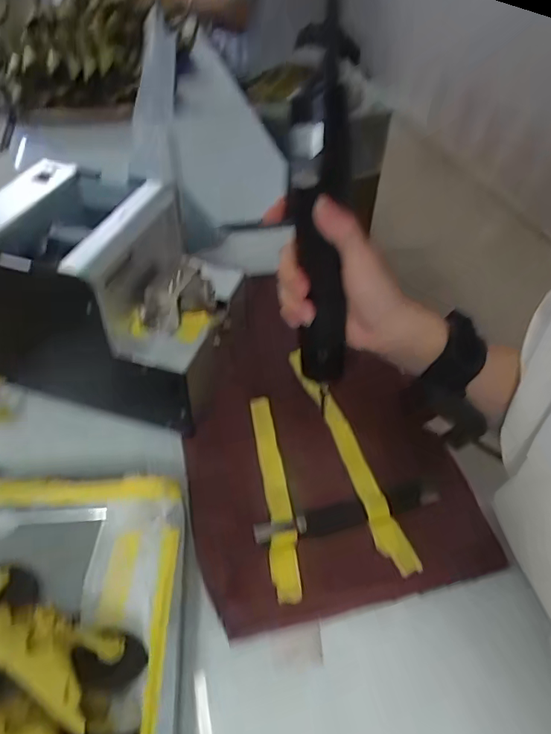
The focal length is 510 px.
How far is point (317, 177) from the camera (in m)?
0.329
